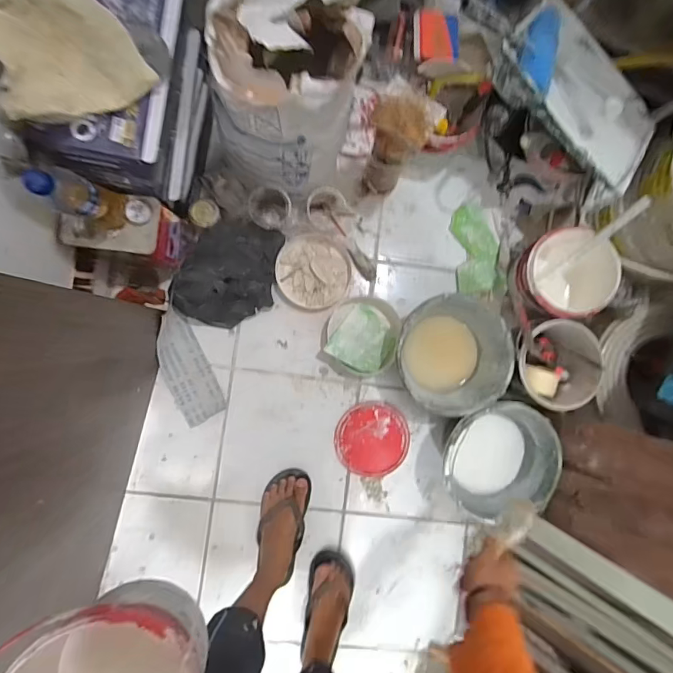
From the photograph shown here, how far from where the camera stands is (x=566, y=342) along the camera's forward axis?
3.341 ft

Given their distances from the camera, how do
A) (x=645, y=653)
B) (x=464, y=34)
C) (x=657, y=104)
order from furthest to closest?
(x=464, y=34)
(x=657, y=104)
(x=645, y=653)

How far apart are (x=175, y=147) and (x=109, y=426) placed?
536 mm

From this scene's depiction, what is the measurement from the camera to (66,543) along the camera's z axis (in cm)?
82.1

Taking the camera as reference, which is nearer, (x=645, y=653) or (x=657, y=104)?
(x=645, y=653)

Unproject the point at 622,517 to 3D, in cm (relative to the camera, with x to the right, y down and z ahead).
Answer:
(54.4, 34.4, 84.3)

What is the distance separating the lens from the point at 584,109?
0.883 metres

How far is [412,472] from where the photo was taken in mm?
1093

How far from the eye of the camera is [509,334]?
0.938 meters

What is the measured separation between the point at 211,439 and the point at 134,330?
1.103 ft

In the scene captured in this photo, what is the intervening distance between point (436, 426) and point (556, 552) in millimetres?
356

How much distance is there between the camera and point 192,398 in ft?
3.501

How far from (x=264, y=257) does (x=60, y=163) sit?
0.450 meters

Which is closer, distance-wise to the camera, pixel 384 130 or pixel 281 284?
pixel 384 130

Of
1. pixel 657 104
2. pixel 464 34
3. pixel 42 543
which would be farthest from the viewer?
pixel 464 34

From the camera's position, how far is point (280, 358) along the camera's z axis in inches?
42.54

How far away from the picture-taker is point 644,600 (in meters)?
0.816

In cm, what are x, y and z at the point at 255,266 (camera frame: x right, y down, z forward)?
(-18.8, -16.4, 104.5)

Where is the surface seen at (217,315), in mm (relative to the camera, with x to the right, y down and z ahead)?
(-265, -47, 1017)

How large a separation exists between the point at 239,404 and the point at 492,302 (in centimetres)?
66.3

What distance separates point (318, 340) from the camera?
3.538 ft

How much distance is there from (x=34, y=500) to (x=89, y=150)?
0.502 metres
